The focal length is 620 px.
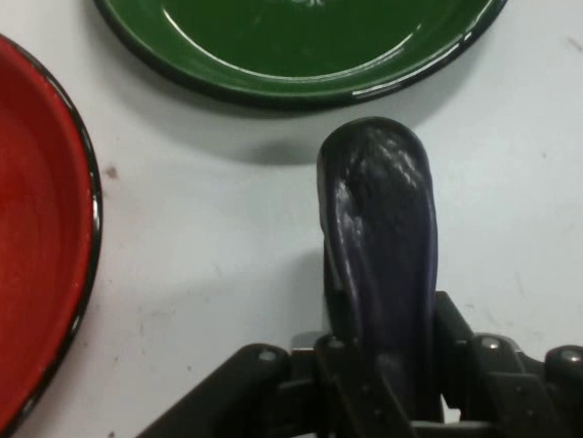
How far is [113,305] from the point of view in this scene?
27.8cm

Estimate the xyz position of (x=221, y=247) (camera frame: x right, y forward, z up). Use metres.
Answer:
(-0.032, 0.288, -0.013)

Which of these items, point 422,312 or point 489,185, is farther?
point 489,185

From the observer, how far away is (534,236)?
288 mm

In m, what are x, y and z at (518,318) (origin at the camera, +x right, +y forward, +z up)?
(0.099, 0.273, -0.043)

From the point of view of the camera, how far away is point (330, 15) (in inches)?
12.97

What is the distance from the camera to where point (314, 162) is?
0.304 m

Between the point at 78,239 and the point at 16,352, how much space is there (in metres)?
0.056

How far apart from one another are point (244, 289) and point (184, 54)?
0.125m

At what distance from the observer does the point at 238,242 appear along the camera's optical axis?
11.36 inches

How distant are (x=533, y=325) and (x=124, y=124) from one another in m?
0.215

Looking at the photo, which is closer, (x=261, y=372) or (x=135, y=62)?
(x=261, y=372)

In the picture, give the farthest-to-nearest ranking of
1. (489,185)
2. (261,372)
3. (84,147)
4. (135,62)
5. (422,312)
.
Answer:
1. (135,62)
2. (489,185)
3. (84,147)
4. (422,312)
5. (261,372)

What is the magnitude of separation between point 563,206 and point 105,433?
227 mm

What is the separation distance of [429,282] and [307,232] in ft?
0.411

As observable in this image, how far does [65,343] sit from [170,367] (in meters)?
0.049

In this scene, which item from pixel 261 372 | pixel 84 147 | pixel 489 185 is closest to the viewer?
pixel 261 372

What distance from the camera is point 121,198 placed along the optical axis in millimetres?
298

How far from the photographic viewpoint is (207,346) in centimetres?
27.1

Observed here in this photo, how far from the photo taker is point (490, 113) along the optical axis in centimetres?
31.3

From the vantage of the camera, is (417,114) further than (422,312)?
Yes

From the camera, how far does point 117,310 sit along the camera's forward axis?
0.910 ft

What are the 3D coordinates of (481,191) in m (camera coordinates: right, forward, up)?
(0.090, 0.297, 0.013)
